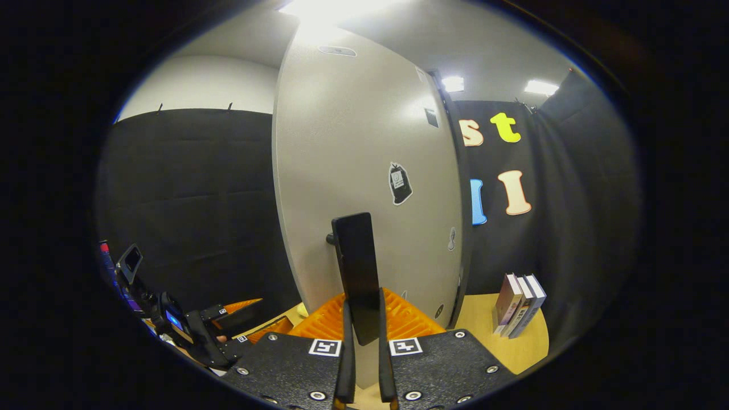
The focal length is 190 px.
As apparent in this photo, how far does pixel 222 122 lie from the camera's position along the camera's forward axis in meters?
0.60

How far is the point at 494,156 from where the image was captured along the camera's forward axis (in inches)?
31.06

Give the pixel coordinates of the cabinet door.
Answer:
(364, 148)

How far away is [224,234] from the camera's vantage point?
65.8 cm

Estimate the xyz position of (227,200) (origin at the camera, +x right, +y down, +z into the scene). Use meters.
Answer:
(-0.626, -0.042, 0.661)

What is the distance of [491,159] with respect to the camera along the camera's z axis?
798 millimetres

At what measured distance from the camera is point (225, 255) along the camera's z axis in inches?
25.97

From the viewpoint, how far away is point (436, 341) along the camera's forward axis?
2.34 inches

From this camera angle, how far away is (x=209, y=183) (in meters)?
0.59

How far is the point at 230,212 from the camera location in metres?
0.67

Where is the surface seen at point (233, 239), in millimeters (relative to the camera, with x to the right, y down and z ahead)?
(-620, 163, 687)
